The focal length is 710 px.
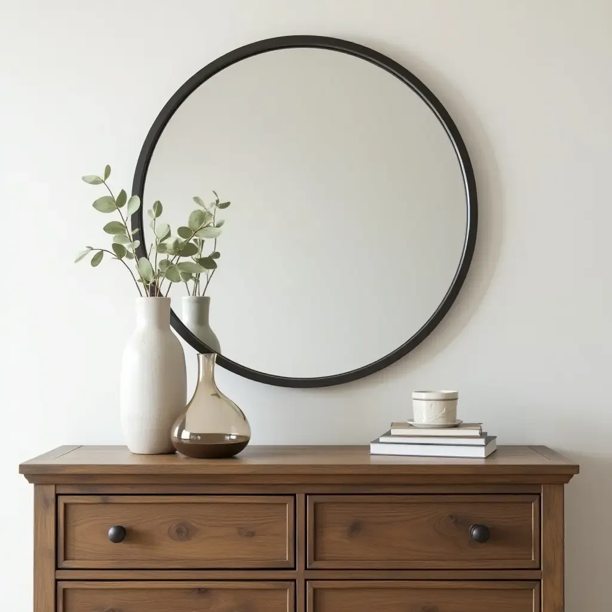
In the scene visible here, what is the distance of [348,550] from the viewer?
1.50 meters

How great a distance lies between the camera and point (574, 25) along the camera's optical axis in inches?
76.1

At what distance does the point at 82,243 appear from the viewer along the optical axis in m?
1.96

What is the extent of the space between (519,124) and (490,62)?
0.61ft

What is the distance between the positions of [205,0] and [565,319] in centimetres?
131

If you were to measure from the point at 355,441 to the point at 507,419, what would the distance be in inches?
16.1

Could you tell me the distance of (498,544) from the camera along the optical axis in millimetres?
1486

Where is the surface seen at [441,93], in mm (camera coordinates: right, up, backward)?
(368, 577, -1942)

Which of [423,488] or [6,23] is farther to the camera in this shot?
[6,23]

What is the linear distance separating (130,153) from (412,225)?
2.61 ft

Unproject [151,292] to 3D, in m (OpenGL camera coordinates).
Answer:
(-0.37, 0.03, -1.72)

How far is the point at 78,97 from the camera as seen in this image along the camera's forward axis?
1.97 meters

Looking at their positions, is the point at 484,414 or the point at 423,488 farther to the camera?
the point at 484,414

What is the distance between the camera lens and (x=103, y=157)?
6.45 feet

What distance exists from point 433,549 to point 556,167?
1061 mm

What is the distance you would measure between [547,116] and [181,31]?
1026mm

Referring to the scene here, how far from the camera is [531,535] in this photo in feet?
4.87

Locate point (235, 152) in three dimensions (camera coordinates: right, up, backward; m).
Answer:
(-0.19, 0.42, -1.94)

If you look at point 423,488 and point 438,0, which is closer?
point 423,488

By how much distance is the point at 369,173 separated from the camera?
1926 millimetres

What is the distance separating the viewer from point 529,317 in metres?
1.91
